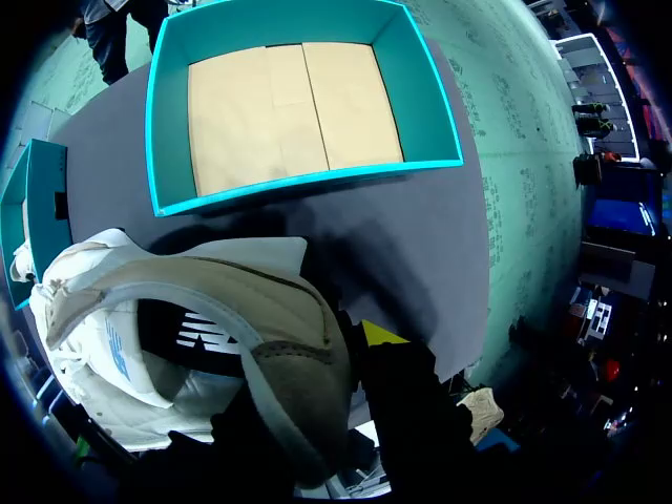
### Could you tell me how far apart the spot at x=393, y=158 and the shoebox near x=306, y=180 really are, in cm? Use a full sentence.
The direct distance between the spot at x=393, y=158 and the shoebox near x=306, y=180 works out to 22.6 centimetres.

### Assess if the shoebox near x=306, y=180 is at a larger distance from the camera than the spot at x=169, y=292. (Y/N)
Y

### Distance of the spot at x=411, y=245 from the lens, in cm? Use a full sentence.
Judging by eye, the spot at x=411, y=245 is 41.2 centimetres from the camera.

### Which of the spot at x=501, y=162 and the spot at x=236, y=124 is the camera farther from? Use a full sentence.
Of the spot at x=501, y=162 and the spot at x=236, y=124, the camera is farther from the spot at x=501, y=162.

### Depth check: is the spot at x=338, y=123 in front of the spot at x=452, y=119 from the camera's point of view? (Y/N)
N

